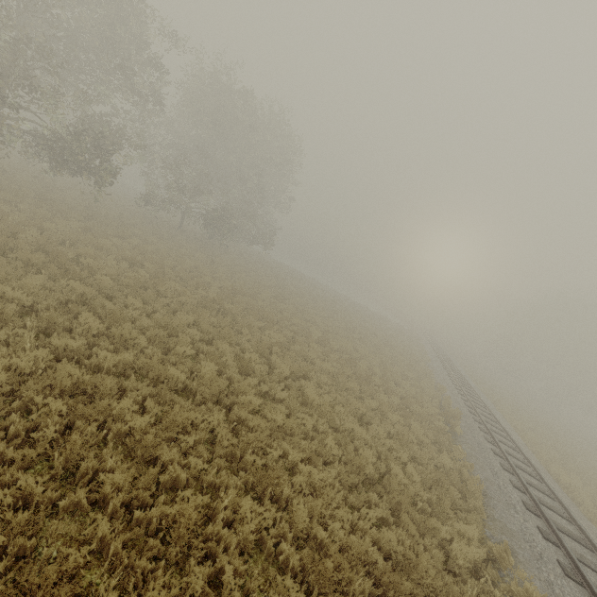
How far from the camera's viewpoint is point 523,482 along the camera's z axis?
11325 mm

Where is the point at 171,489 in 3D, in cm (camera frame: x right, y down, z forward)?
(-231, 348, 548)

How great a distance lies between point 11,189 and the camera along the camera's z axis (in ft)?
52.2

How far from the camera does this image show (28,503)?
4.28 metres

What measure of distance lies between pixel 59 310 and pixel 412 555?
405 inches

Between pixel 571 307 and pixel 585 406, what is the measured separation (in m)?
14.7

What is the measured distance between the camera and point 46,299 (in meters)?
8.75

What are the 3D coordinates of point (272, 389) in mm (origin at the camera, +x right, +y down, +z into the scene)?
(-873, 3071, 10144)

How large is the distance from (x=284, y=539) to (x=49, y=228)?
16.1 meters

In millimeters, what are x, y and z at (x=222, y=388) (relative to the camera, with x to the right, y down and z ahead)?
(-2244, 2669, 8912)

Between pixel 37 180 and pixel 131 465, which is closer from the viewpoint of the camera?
pixel 131 465

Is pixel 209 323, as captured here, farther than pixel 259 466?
Yes

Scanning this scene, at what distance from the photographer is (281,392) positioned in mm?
9980

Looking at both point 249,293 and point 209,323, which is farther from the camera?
point 249,293

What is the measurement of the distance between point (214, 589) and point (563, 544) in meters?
10.0

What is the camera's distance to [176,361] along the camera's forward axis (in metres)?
9.10

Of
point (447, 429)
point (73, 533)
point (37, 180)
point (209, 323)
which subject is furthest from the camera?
point (37, 180)

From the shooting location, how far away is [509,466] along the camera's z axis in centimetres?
1259

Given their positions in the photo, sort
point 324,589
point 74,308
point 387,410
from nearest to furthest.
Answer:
point 324,589
point 74,308
point 387,410

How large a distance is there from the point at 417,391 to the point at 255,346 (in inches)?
440
